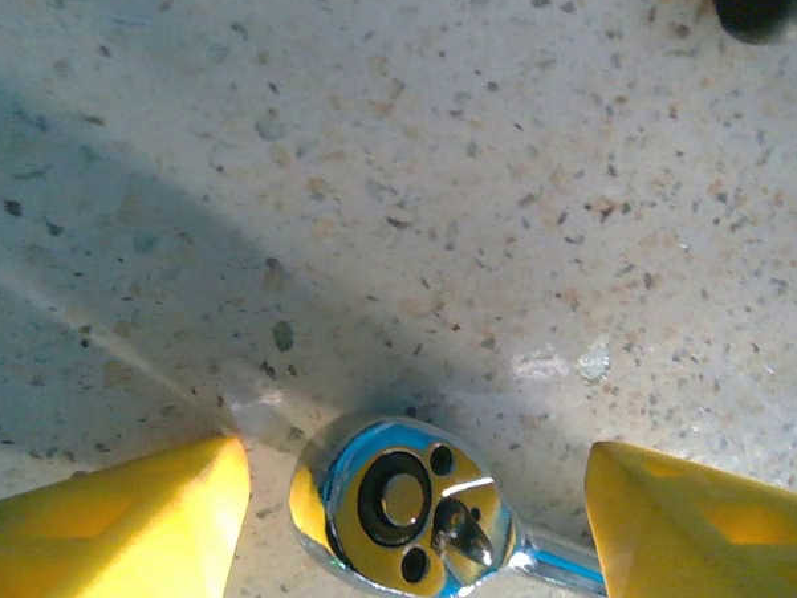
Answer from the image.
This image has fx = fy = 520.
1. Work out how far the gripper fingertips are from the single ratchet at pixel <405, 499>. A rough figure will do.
1 cm
